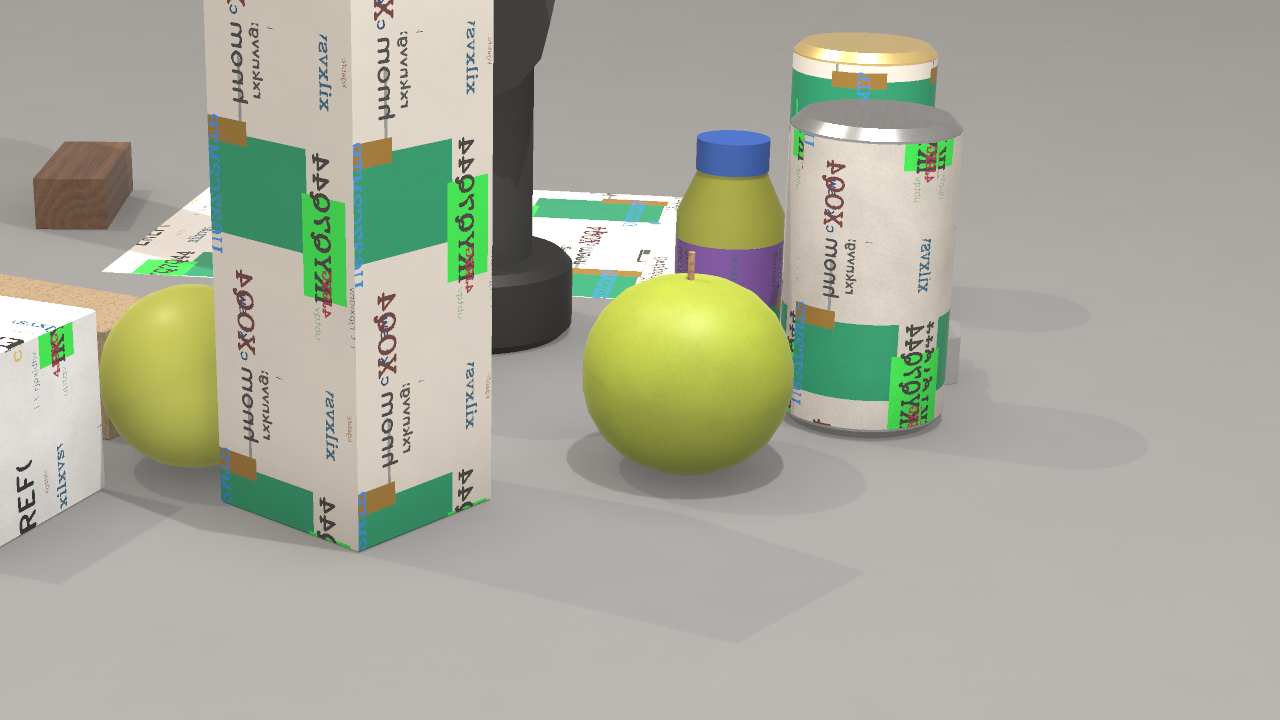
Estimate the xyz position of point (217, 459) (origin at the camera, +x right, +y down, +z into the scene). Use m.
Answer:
(-0.151, 0.036, 0.769)

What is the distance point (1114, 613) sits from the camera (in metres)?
0.684

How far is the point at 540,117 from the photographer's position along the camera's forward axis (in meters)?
1.410

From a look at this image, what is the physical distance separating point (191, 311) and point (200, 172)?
1.627 ft

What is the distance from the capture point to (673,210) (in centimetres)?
117.6

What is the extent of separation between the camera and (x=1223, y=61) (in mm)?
1690

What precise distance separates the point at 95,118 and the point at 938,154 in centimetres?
73.3

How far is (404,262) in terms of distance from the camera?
70.1cm

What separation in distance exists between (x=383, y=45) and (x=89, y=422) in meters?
0.181

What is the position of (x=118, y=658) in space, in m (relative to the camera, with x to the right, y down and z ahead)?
(-0.154, 0.088, 0.634)

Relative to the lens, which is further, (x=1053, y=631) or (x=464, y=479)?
(x=464, y=479)

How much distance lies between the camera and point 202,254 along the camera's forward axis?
1.064 m

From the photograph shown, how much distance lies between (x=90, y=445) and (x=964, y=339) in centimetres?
40.0

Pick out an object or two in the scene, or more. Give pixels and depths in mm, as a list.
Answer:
- can [870, 264]: 809 mm
- ball [165, 377]: 747 mm

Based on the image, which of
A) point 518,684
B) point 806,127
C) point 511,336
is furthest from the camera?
point 511,336

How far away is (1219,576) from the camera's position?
714 mm

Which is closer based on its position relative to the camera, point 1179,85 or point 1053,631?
point 1053,631

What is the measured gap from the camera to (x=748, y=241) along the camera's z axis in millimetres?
866
